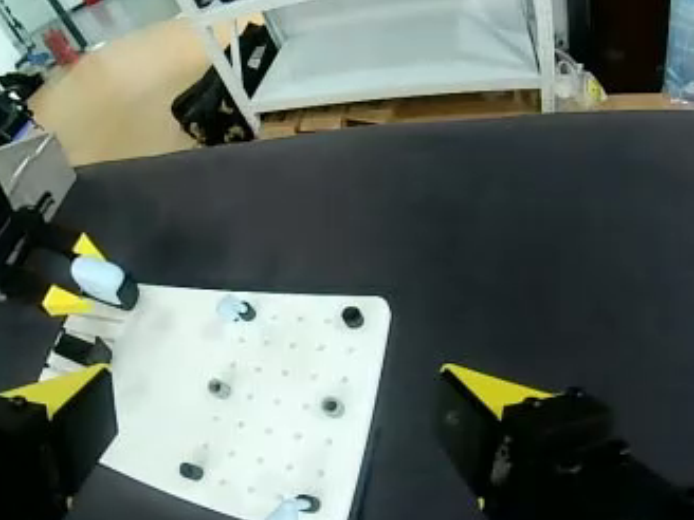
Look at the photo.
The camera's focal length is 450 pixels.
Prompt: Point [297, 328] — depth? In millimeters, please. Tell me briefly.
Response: Point [297, 328] is at a depth of 302mm.

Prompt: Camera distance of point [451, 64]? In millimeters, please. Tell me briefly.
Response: The estimated depth of point [451, 64] from the camera is 1410mm.

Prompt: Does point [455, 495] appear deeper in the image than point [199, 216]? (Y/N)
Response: N

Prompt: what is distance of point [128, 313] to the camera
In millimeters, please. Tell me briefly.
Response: The z-distance from the camera to point [128, 313] is 351mm.

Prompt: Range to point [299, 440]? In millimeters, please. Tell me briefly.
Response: Seen from the camera, point [299, 440] lies at a depth of 256mm.

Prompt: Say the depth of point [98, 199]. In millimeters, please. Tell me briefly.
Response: In this image, the depth of point [98, 199] is roughly 482mm.

